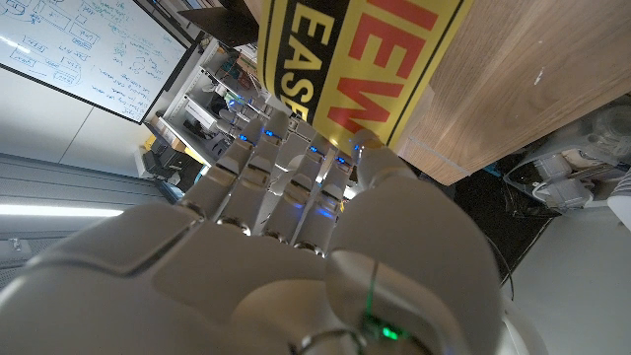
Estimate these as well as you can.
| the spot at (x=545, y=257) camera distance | 136.4 centimetres |
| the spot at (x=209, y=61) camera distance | 218.4 centimetres |
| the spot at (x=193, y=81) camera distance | 220.3 centimetres |
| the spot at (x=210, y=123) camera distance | 217.1 centimetres |
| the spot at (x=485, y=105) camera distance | 34.7 centimetres |
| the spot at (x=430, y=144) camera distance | 58.2 centimetres |
